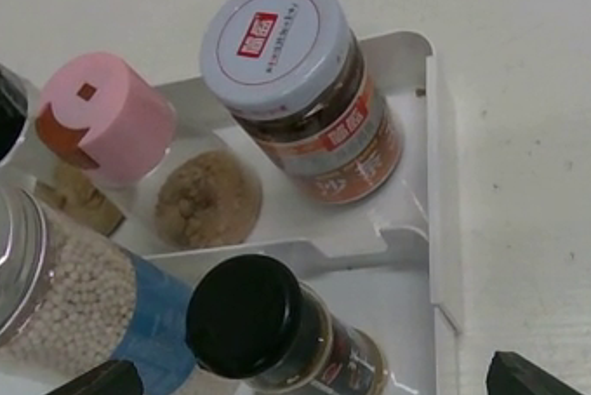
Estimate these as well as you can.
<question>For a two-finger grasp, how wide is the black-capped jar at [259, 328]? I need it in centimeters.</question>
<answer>Around 3.8 centimeters.</answer>
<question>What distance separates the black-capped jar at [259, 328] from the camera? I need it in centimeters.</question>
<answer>Around 21.1 centimeters.</answer>
